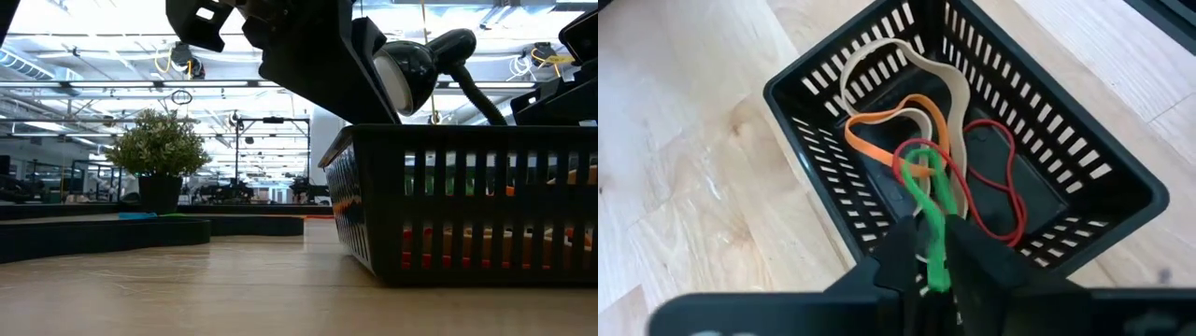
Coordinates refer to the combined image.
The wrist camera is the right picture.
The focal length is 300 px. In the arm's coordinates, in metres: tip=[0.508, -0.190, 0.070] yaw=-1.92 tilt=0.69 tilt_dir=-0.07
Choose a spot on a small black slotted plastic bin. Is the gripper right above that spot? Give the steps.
Small black slotted plastic bin: pixel (1121, 182)
Going straight down, the gripper lands at: (944, 239)
Gap right in the picture ≈ 0.074 m
Gap up in the picture ≈ 0.016 m
Picture right, in the arm's axes = (cos(yaw), sin(yaw)) = (cos(-1.92), sin(-1.92)) = (-0.342, -0.940)
Picture up, in the arm's axes = (-sin(yaw), cos(yaw)) = (0.940, -0.342)
Move = gap right × picture right + gap up × picture up = 0.074 × (-0.342, -0.940) + 0.016 × (0.940, -0.342) = (-0.010, -0.075) m
New position = tip + move = (0.508, -0.190) + (-0.010, -0.075) = (0.498, -0.265) m
Distance to move = √((-0.010)² + (-0.075)²) = 0.076 m
Lined up (within 0.02 m)? 0.076 ≥ 0.02, so no
